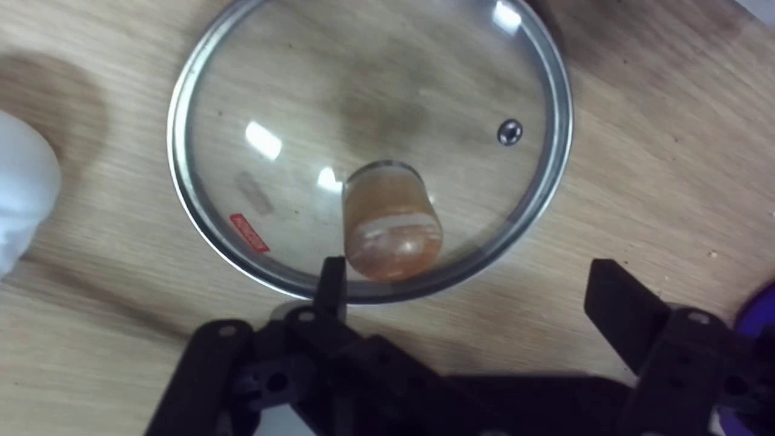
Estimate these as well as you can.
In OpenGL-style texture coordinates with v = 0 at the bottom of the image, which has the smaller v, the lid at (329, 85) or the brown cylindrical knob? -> the brown cylindrical knob
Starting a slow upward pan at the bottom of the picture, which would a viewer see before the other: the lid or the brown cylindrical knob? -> the brown cylindrical knob
